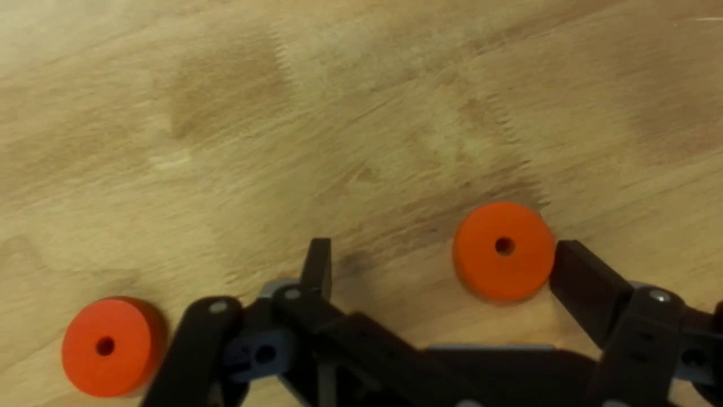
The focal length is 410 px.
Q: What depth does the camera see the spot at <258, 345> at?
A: About 112 millimeters
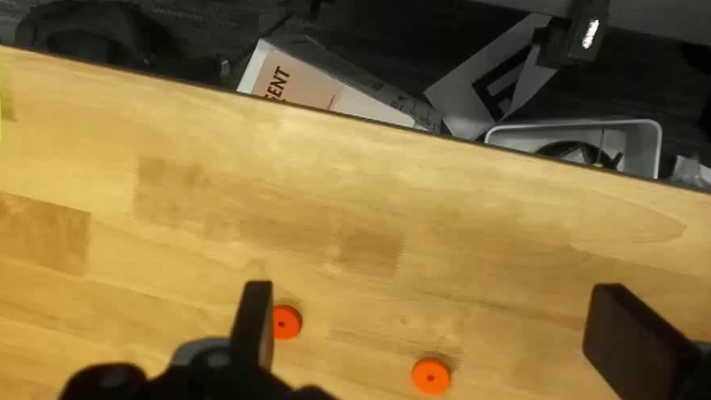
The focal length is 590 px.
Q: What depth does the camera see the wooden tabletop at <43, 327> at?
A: About 641 millimeters
